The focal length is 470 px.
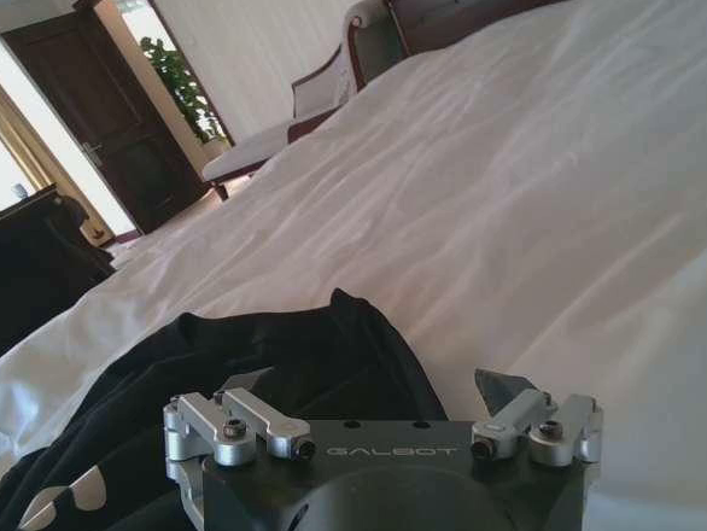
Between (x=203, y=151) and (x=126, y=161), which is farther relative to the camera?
(x=203, y=151)

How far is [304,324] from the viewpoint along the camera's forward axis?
1.058 ft

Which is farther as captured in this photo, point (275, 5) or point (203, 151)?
point (203, 151)

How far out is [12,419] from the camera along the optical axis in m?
0.453

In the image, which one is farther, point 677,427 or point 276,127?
point 276,127

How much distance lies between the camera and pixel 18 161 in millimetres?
4304

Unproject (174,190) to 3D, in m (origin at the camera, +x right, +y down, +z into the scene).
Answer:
(-1.833, -0.771, 4.836)

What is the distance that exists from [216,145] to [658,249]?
207.08 inches

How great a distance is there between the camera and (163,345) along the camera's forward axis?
1.263ft

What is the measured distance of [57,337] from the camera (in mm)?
540

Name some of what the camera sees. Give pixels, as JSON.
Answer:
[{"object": "black fabric", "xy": [275, 365]}]

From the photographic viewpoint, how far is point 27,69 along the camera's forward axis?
3.922 meters

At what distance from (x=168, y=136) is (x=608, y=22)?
15.707ft

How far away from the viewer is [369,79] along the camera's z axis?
2890 millimetres

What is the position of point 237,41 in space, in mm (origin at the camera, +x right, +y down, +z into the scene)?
(-955, -1837, 3879)

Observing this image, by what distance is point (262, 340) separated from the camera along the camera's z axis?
339 mm

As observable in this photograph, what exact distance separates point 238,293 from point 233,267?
9.2 centimetres

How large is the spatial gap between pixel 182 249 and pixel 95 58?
15.247 ft
